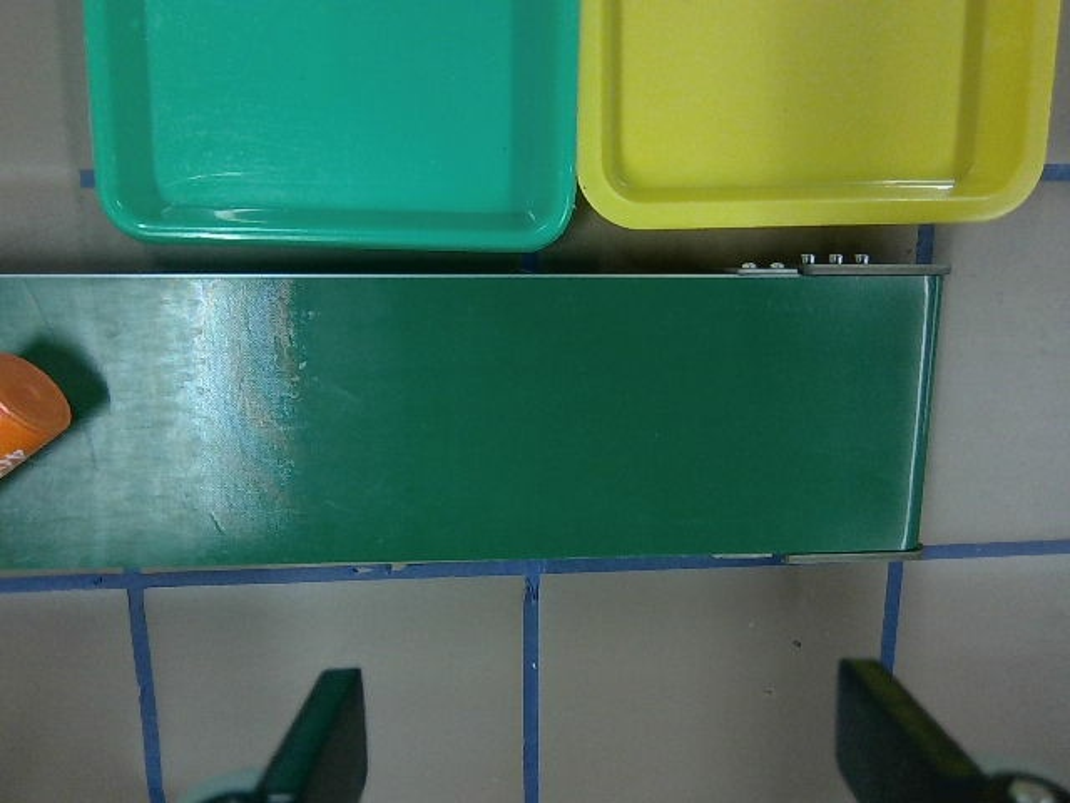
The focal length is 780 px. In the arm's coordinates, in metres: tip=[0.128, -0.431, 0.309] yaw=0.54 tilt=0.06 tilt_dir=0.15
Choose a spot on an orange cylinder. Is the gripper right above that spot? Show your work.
Orange cylinder: pixel (35, 410)
Where the gripper would land: (534, 450)
Gap right in the picture ~ -0.235 m
Gap up in the picture ~ 0.031 m
Picture right, in the arm's axes = (cos(yaw), sin(yaw)) = (cos(0.54), sin(0.54)) = (0.858, 0.514)
Picture up, in the arm's axes = (-sin(yaw), cos(yaw)) = (-0.514, 0.858)
Move = gap right * picture right + gap up * picture up = -0.235 * (0.858, 0.514) + 0.031 * (-0.514, 0.858) = (-0.218, -0.094) m
New position = tip + move = (0.128, -0.431) + (-0.218, -0.094) = (-0.090, -0.525) m
Distance to move = sqrt((-0.218)**2 + (-0.094)**2) = 0.237 m
Lined up (within 0.02 m)? 0.237 >= 0.02, so no
